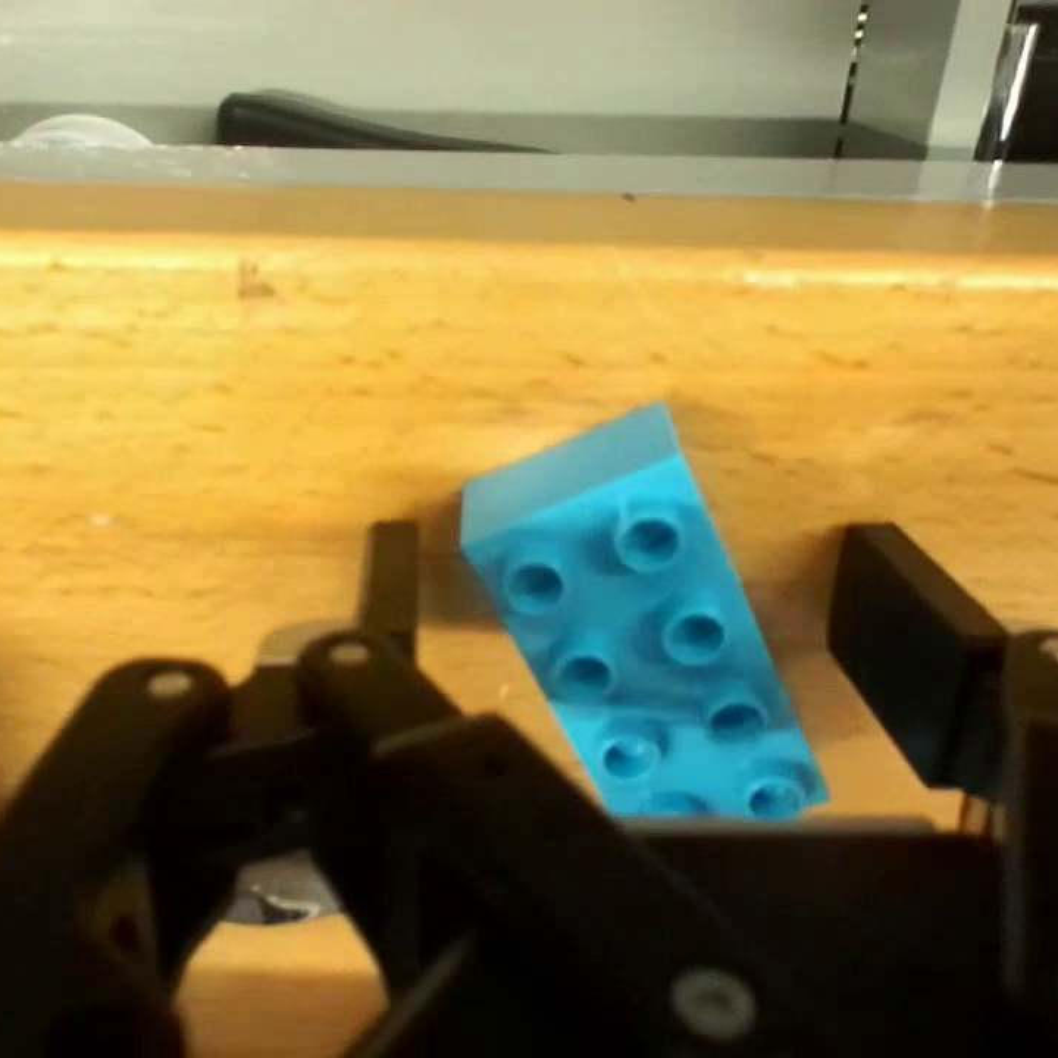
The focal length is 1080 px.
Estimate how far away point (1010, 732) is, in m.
0.099
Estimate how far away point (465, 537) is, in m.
0.154
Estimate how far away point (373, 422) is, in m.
0.160
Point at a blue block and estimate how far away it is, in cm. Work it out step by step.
Location: (591, 538)
Edges: (541, 687), (745, 600)
Apparent size = √((745 - 541)² + (687 - 600)²) = 222 px
Physical size ≈ 3.2 cm
Depth = focal length × physical size / apparent size = 1080 × 3.2 / 222 = 15.6 cm
